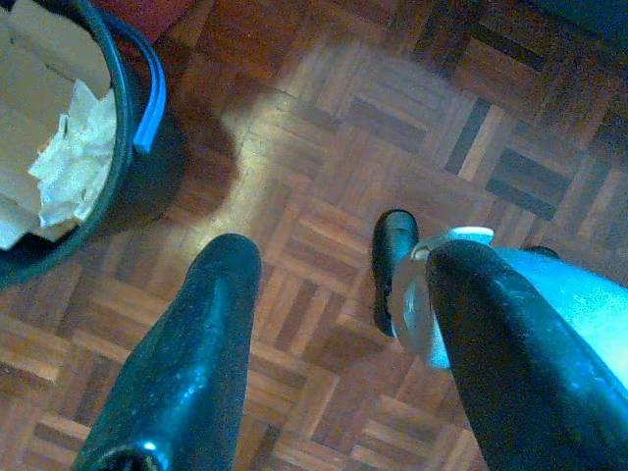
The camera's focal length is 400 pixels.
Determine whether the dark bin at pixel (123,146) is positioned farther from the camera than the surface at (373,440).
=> No.
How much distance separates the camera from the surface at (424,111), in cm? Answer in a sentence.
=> The z-distance from the camera to the surface at (424,111) is 62.5 cm.
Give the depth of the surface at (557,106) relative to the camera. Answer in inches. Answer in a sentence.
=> The surface at (557,106) lies at roughly 24.5 in from the camera.
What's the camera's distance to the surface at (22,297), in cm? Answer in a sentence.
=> Along the camera's viewing axis, the surface at (22,297) is 66.5 cm out.
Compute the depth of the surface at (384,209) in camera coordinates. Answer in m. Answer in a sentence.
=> Relative to the camera, the surface at (384,209) sits at a depth of 0.635 m.
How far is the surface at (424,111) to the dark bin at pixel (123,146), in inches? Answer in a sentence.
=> A string stretched from the surface at (424,111) to the dark bin at pixel (123,146) would measure 18.0 in.
